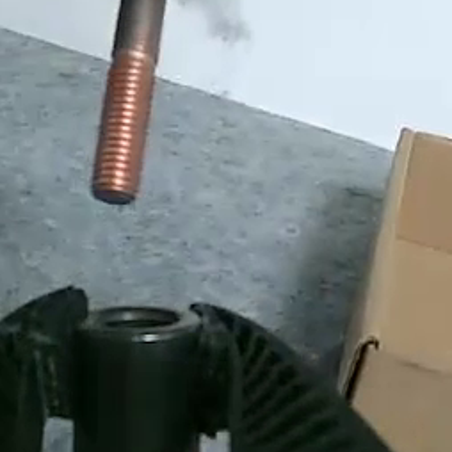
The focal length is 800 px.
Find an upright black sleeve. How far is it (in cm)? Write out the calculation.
Pixel: (132, 438)
Opposite edges: (73, 446), (199, 447)
Apparent span = √((199 − 73)² + (447 − 446)²) = 126 px
Actual span ≈ 1.8 cm
Depth = focal length × actual span ÷ apparent span = 800 × 1.8 ÷ 126 = 11.4 cm
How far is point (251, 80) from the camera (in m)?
0.460
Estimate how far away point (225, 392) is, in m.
0.108
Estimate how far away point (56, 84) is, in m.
0.448
